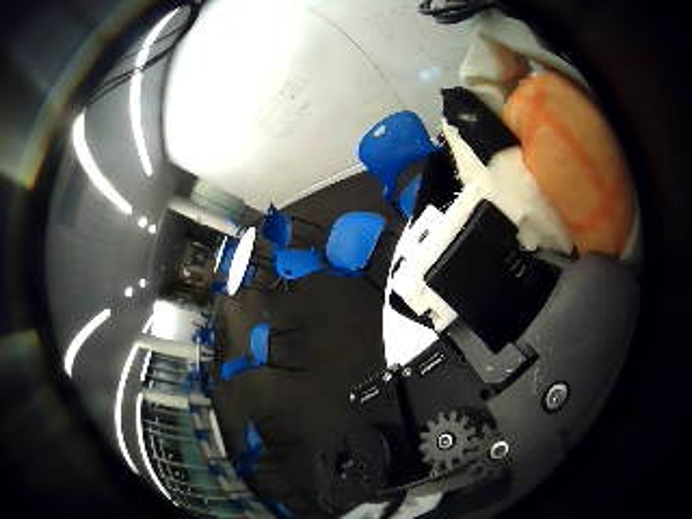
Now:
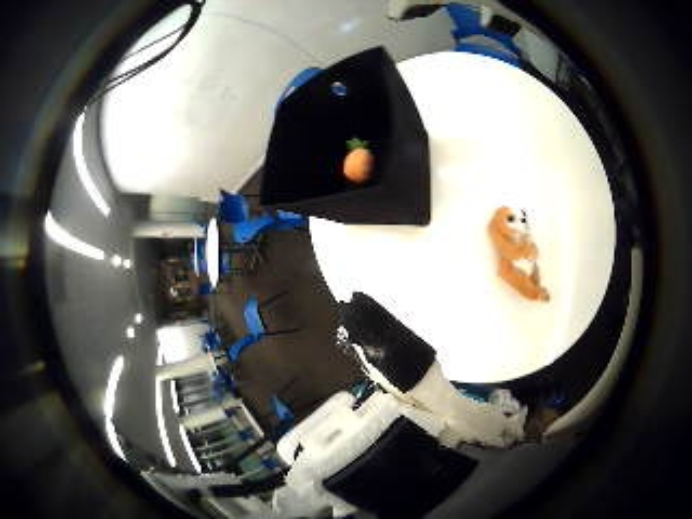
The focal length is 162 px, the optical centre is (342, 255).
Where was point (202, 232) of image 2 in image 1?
[235, 232]
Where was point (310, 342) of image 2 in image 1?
[310, 388]
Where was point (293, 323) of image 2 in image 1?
[298, 361]
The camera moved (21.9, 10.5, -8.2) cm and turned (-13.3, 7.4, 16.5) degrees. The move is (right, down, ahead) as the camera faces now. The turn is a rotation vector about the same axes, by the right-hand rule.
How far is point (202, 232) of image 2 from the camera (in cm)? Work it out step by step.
Same point in image 1: (235, 232)
Lens distortion: too large to triangulate
Depth: about 402.0 cm
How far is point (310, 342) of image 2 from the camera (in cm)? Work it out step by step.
Same point in image 1: (310, 388)
Lens distortion: too large to triangulate
Depth: about 181.6 cm
